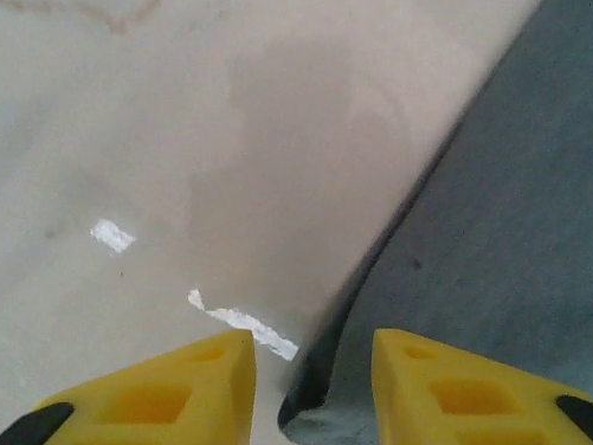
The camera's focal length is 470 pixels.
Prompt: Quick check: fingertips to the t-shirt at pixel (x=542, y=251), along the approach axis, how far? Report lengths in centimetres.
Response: Roughly 3.2cm.

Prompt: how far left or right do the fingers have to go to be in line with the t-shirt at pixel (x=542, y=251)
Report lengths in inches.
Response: Maybe 2.4in right.

